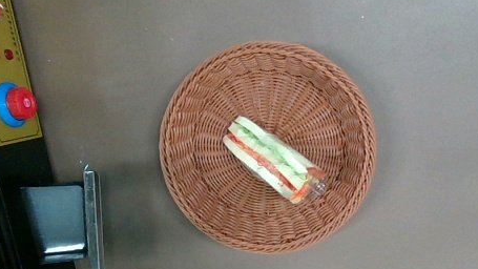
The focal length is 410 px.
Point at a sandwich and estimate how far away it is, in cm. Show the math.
Position in the image: (272, 159)
Edge pixels: (261, 177), (286, 145)
Size in the image = √((286 − 261)² + (177 − 145)²) = 41 px
Physical size ≈ 5.2 cm
Depth = focal length × physical size / size in the image = 410 × 5.2 / 41 = 52.0 cm
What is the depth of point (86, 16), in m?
0.57
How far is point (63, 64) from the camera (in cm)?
58.2
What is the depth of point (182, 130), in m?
0.57
